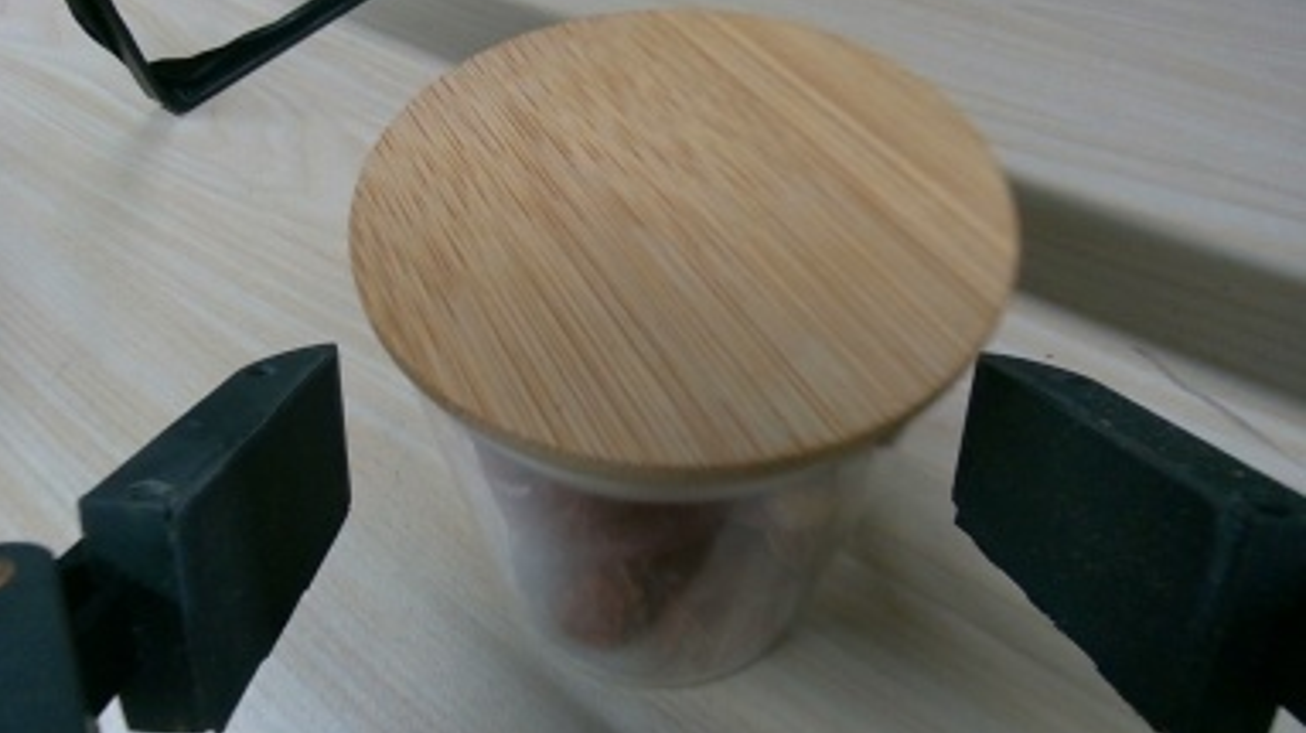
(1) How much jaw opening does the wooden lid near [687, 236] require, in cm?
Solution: Around 6.4 cm, I'd say.
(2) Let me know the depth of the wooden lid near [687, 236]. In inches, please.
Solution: About 2.8 in from the camera.
